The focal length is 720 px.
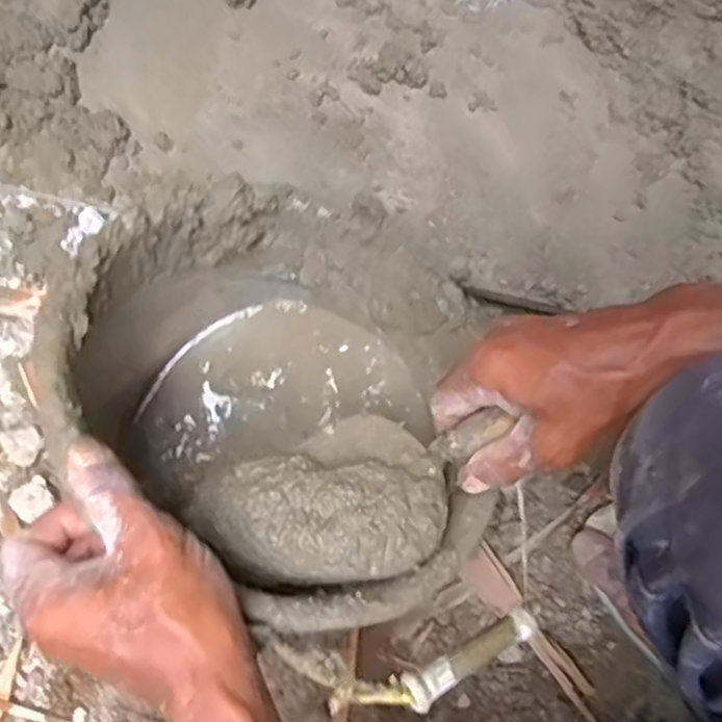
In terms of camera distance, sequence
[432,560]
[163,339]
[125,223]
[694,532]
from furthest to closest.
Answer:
1. [163,339]
2. [125,223]
3. [432,560]
4. [694,532]

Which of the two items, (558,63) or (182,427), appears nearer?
(182,427)

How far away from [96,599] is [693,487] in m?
0.25

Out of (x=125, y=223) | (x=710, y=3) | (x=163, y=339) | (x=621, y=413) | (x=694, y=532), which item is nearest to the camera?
(x=694, y=532)

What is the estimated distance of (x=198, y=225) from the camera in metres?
0.50

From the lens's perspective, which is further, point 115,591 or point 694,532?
point 115,591

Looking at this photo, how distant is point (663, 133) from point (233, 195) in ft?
1.32

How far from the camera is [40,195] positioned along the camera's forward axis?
2.271 ft

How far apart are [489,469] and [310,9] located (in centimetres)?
51.6

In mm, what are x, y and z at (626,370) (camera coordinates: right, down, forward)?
(128, 5, 347)

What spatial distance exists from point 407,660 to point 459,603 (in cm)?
6.3

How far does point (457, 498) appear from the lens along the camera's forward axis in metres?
0.43

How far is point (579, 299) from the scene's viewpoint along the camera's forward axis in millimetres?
621

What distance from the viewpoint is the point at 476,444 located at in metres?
0.41

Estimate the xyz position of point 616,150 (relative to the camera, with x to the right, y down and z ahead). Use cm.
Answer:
(23.2, -19.2, 65.4)

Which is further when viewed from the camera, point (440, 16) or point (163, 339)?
point (440, 16)

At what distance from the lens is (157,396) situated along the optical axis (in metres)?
0.58

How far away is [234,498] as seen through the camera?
0.41 meters

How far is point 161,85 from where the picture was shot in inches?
27.20

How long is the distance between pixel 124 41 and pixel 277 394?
0.40 meters

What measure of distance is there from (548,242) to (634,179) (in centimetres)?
9.9

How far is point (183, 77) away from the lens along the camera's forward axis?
69.2 cm

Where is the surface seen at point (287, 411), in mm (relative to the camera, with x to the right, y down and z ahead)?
(-57, 39, 559)
